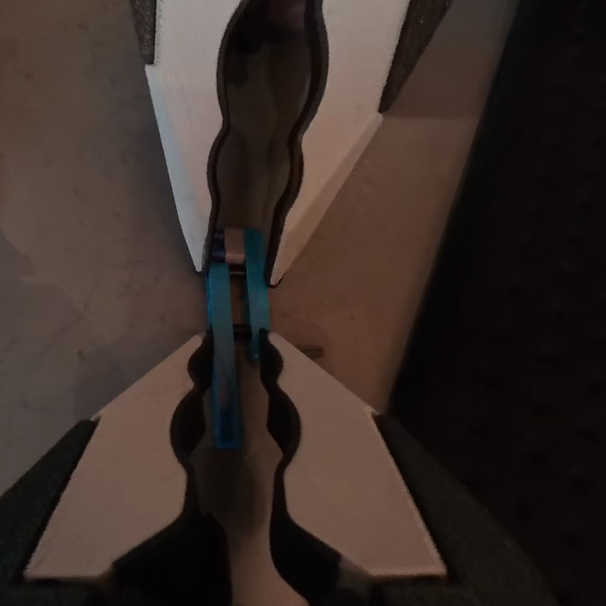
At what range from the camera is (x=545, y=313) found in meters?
0.195

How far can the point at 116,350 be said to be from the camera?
139mm

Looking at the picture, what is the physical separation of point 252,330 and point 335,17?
95 millimetres

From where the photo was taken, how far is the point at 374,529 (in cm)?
6.6

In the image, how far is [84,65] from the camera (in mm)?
179

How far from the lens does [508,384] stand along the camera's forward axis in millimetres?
174

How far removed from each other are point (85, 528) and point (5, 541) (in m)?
0.012

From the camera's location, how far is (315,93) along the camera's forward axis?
138mm

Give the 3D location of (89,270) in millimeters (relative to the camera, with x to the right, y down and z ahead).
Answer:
(-80, -11, 147)

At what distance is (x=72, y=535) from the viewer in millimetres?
57

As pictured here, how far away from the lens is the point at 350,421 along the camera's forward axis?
0.093 meters

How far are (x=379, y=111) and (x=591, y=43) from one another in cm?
20.7

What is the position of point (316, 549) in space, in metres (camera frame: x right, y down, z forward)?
(0.002, 0.041, 0.063)

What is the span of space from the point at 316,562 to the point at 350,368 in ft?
0.367

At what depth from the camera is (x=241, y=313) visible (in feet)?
0.537

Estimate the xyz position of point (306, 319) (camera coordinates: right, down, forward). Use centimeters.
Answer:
(0.0, 0.9, 17.4)
